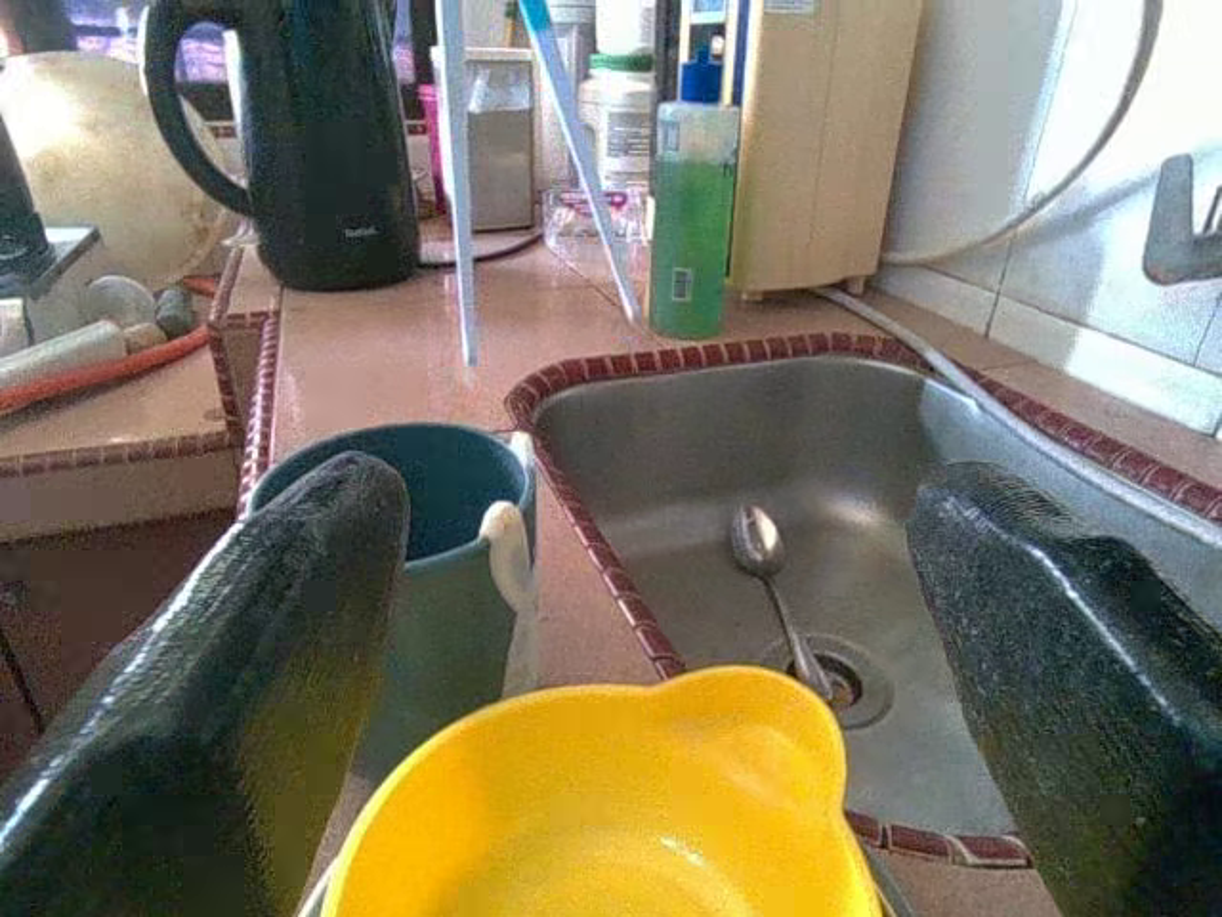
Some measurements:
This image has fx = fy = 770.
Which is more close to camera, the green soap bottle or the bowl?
bowl

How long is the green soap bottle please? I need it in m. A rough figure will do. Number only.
0.20

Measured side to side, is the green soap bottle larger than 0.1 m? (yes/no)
no

